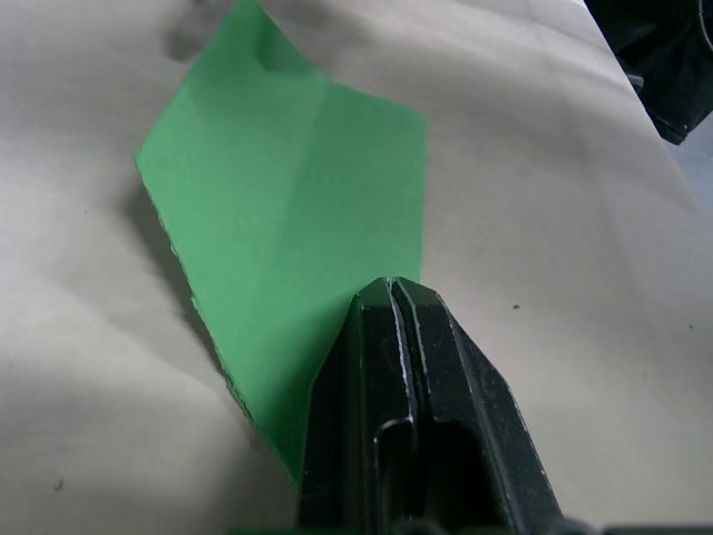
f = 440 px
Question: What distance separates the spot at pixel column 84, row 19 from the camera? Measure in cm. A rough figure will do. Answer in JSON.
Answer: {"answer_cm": 15}

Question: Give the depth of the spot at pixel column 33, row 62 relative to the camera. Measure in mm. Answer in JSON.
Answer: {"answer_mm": 129}

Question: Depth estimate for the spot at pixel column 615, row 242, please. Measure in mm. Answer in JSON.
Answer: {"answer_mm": 143}

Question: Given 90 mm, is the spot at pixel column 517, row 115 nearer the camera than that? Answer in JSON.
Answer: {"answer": false}

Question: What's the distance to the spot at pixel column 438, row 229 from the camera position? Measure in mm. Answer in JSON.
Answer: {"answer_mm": 125}

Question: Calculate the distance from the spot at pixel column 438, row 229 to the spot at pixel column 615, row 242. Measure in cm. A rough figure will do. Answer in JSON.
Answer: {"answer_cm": 6}

